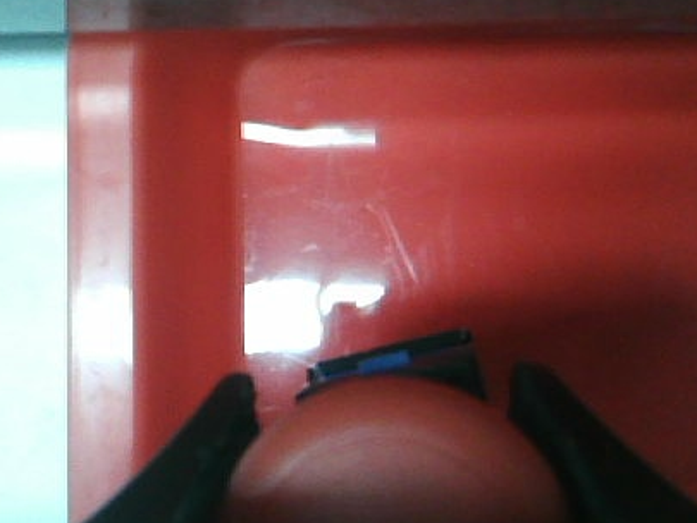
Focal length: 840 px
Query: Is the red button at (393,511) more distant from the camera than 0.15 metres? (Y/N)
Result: N
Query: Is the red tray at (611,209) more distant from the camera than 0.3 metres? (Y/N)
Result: N
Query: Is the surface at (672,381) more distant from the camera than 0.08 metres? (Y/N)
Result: Y
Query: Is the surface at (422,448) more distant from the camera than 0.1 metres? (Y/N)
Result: N
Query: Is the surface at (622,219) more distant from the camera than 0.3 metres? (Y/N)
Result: N
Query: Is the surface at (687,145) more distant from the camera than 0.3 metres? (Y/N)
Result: N
